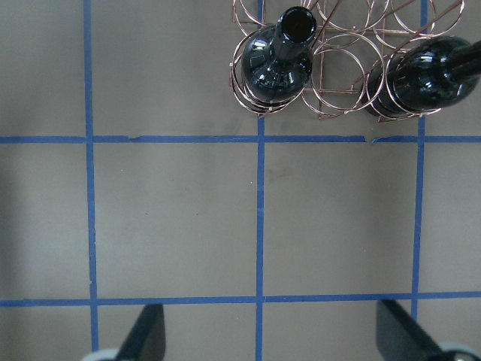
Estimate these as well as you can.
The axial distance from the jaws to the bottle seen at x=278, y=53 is 141 mm.
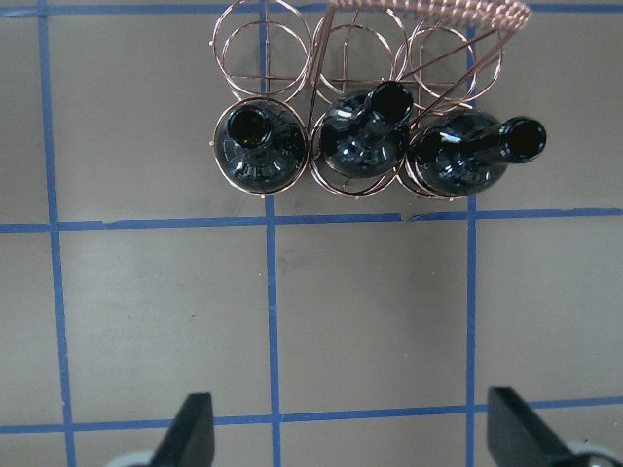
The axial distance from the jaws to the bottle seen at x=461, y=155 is 197 mm.
